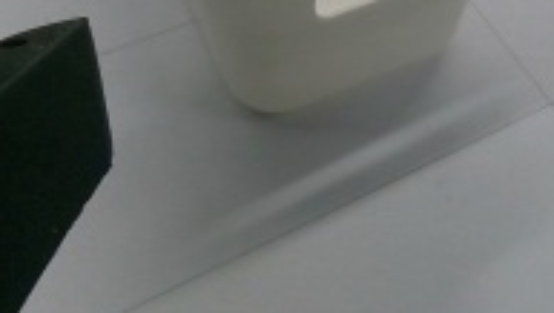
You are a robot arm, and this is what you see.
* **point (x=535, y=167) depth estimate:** 203 millimeters.
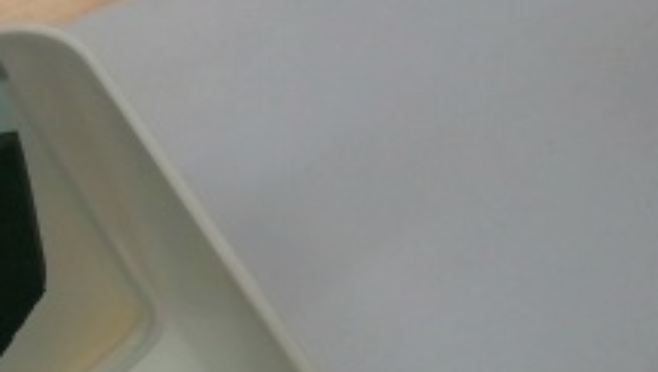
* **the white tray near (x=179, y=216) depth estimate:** 153 millimeters.
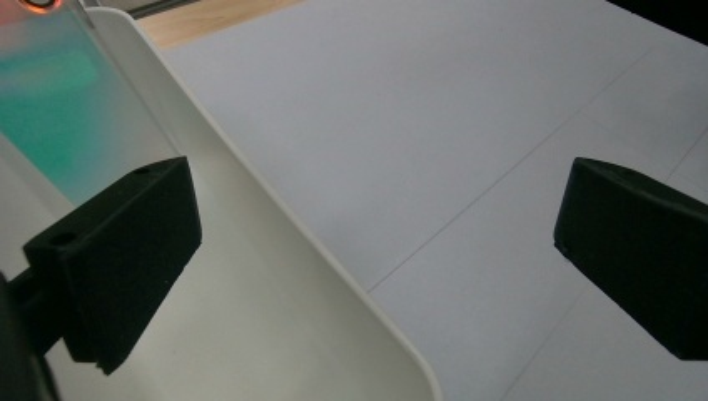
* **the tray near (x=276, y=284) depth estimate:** 221 millimeters.
